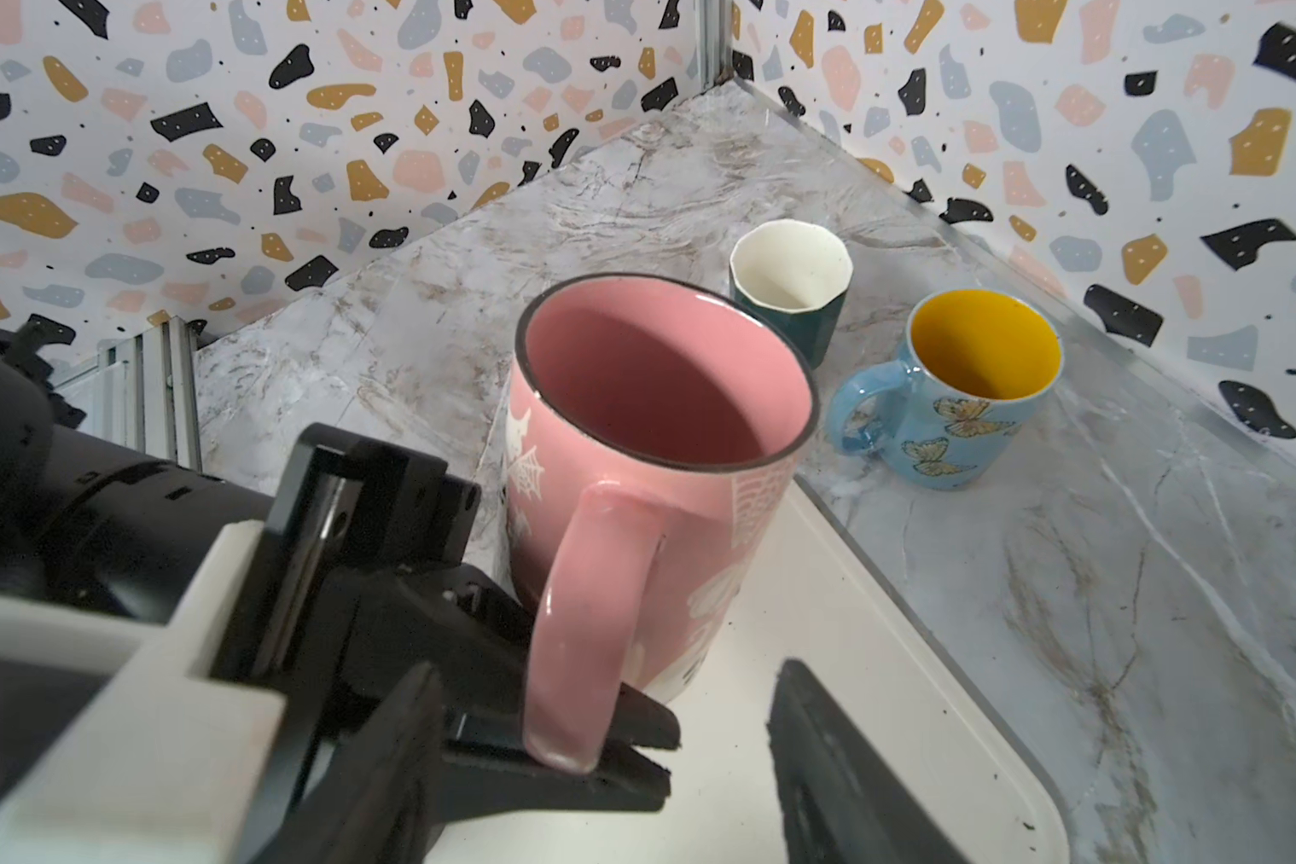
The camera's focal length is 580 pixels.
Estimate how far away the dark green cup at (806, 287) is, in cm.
41.8
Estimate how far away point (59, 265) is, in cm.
57.3
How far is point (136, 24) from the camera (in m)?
0.493
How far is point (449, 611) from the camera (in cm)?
13.1
